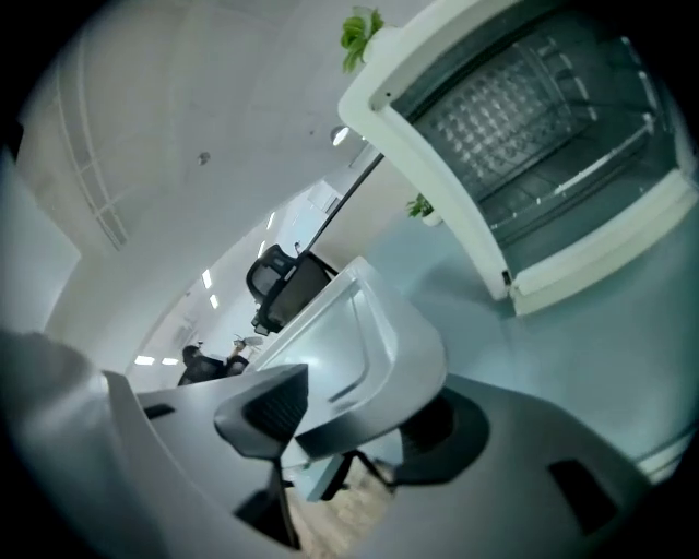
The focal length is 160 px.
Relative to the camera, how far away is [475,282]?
0.736 ft

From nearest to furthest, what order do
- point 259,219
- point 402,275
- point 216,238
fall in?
point 402,275
point 216,238
point 259,219

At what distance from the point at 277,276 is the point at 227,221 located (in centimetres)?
258.0

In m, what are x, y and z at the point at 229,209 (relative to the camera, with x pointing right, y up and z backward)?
(-2.125, 1.295, -2.373)

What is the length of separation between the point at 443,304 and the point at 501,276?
0.122 m

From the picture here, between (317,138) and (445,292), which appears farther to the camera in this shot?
(317,138)

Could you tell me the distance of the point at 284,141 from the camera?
9.884 feet

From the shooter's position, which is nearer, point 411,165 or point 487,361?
point 411,165

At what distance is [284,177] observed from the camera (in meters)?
3.275

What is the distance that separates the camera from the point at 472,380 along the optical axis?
14.8 centimetres

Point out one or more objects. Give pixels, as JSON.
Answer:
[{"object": "wire rack", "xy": [568, 164]}]

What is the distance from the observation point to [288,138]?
3052 mm

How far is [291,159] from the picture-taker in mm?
3328

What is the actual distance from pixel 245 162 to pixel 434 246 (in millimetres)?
3850

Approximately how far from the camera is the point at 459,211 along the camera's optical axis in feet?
0.377

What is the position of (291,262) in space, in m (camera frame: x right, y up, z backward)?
(-0.305, 0.102, -0.807)

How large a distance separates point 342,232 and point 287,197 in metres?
3.307

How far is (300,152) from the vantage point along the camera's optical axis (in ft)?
11.430
